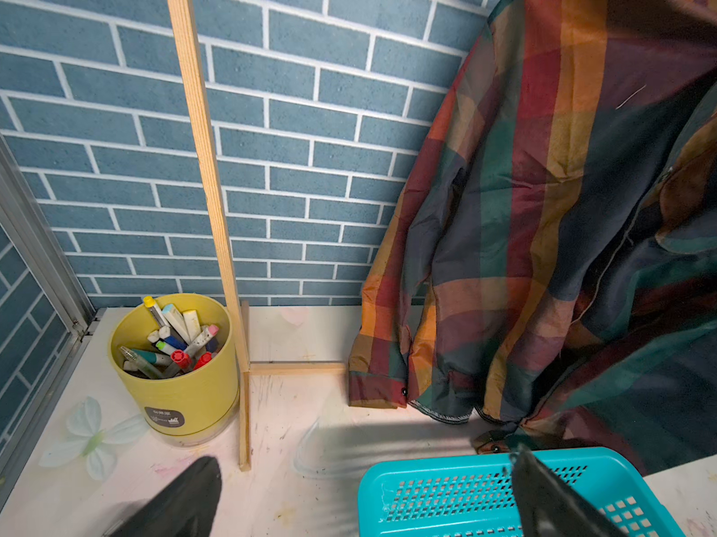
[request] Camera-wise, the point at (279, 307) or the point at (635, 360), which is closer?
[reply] the point at (635, 360)
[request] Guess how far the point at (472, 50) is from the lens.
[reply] about 31.2 centimeters
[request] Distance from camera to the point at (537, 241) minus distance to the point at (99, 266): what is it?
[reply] about -13.8 centimeters
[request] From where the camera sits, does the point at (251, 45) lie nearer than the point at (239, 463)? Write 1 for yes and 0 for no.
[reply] 0
